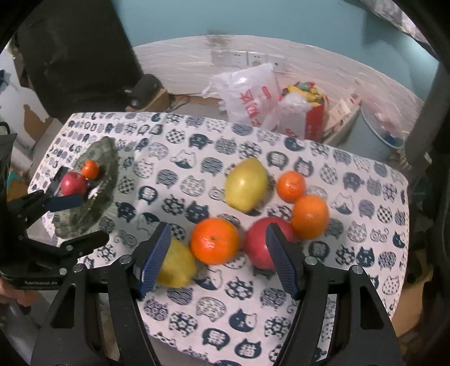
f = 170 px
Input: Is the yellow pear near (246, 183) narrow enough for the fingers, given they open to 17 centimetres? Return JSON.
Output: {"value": true}
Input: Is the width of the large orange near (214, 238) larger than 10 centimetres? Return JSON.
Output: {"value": false}
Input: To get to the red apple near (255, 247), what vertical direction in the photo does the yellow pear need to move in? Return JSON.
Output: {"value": "down"}
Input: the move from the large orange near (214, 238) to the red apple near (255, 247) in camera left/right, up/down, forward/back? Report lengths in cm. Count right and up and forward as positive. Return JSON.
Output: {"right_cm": 5.0, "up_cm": -1.0, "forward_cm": -0.9}
